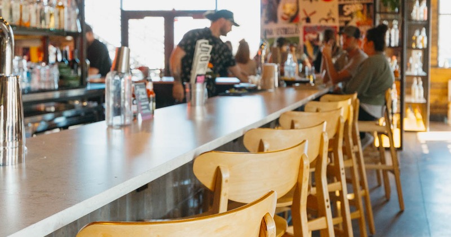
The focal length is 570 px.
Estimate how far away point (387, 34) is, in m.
7.598
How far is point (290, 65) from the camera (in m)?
6.270
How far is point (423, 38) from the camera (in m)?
8.242
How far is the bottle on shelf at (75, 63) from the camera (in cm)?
529.7
